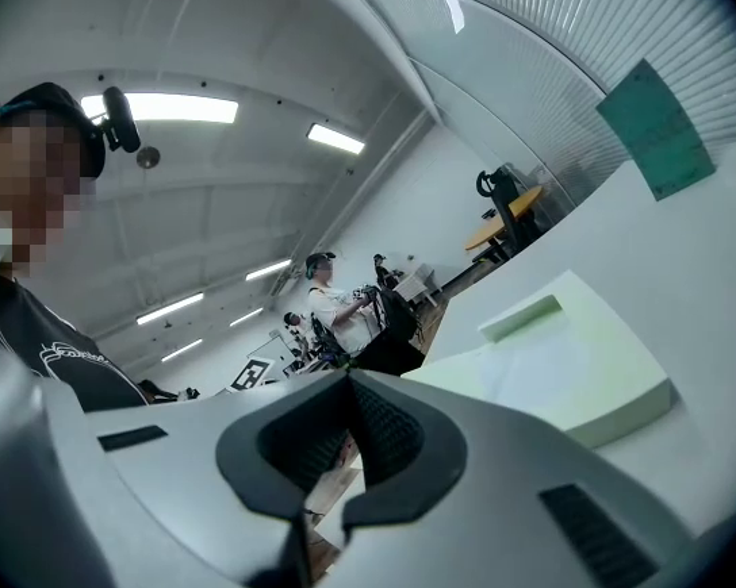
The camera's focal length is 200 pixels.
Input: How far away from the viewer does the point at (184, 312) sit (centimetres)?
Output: approximately 415.0 centimetres
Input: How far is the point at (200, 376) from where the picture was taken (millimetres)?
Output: approximately 4552 millimetres
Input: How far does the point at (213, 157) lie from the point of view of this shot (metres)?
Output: approximately 2.036 metres
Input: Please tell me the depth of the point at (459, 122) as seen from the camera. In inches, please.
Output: approximately 82.3 inches
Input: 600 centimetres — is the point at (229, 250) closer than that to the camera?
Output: yes
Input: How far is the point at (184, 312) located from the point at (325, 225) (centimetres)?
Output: approximately 433.4 centimetres
